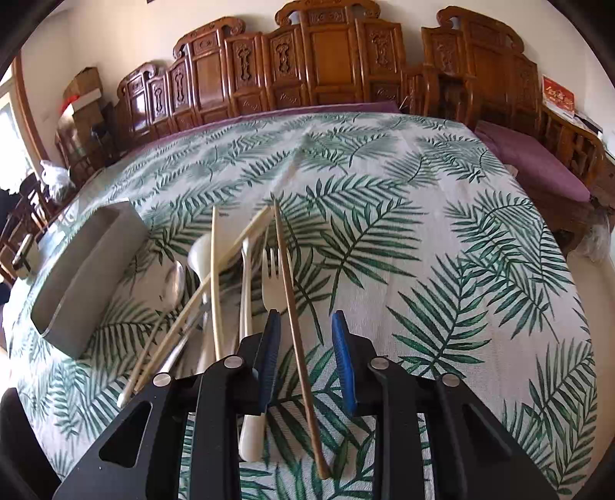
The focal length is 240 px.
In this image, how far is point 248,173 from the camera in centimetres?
32.3

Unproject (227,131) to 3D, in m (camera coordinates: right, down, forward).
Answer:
(-0.198, -0.325, 0.514)

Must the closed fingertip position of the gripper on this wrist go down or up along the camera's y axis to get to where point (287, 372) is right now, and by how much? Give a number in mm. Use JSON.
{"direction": "down", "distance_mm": 35}

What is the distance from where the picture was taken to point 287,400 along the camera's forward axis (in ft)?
0.41

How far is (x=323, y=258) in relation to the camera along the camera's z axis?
197 mm

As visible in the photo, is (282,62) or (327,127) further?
(282,62)

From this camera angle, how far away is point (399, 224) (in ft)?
0.69

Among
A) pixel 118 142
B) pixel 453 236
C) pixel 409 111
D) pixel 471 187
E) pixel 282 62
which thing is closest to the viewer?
pixel 453 236

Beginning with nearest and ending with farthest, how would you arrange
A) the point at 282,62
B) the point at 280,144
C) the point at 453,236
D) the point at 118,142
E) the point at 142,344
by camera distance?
the point at 142,344 → the point at 453,236 → the point at 280,144 → the point at 282,62 → the point at 118,142

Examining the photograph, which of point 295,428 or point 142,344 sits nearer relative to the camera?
point 295,428

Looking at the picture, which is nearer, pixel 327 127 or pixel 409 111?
pixel 327 127

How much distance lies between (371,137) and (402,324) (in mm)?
333

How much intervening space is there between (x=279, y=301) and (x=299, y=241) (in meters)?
0.07

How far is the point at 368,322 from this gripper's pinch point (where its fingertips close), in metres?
0.05

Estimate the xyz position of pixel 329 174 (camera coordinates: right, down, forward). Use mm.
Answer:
(30, -107, 285)

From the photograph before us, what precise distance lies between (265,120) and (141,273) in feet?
1.56

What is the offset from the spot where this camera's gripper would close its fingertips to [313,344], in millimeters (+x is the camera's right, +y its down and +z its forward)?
(3, 19, 20)

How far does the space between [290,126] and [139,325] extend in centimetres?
45.8

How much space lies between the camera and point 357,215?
0.739ft

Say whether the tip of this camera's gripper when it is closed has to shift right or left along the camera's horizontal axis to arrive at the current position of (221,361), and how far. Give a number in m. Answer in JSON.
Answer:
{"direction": "left", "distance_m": 0.032}

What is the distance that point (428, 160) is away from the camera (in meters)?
0.29

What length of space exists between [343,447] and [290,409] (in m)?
0.04

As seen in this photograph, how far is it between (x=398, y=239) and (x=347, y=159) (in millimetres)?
168

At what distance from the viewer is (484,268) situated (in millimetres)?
163

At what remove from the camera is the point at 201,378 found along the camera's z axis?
0.225ft

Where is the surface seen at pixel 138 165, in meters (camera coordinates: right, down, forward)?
(-0.502, -0.282, 0.535)

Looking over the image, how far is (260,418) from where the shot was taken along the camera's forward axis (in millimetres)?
115
